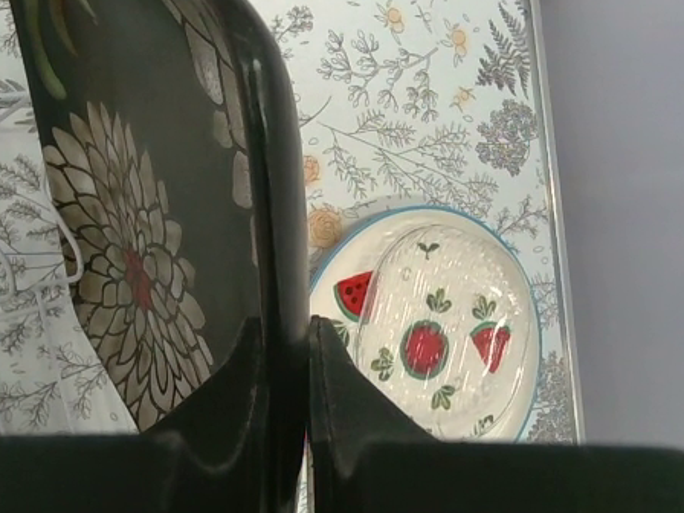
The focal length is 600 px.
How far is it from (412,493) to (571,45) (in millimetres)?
555

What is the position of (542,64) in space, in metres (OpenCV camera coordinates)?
(0.169, -0.162, 0.519)

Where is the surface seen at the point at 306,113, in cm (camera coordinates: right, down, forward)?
(-2.4, -9.4, 39.4)

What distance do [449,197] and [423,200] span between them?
0.077 ft

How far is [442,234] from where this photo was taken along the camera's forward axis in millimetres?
424

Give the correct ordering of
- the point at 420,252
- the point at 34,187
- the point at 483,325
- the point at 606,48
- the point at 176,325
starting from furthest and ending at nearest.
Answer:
the point at 606,48 > the point at 483,325 > the point at 420,252 > the point at 34,187 > the point at 176,325

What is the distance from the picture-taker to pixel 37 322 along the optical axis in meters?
0.314

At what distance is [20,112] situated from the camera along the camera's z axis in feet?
1.021

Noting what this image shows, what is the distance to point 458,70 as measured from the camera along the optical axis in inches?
17.97

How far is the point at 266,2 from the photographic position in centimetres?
38.2

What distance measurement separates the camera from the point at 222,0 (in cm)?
11.7

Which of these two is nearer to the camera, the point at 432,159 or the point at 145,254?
the point at 145,254

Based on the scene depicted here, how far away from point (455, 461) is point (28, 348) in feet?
1.085

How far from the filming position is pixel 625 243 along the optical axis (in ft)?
1.640

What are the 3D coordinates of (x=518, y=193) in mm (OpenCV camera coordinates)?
(138, -50, 483)

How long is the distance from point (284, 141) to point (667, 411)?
48.1 centimetres

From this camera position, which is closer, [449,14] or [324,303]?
[324,303]

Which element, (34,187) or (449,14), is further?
(449,14)

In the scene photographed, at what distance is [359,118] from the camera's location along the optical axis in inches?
16.29

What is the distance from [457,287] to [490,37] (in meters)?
0.198

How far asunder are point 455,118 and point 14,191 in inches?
12.03

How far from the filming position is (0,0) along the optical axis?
307 mm

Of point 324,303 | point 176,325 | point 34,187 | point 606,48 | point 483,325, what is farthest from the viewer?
point 606,48
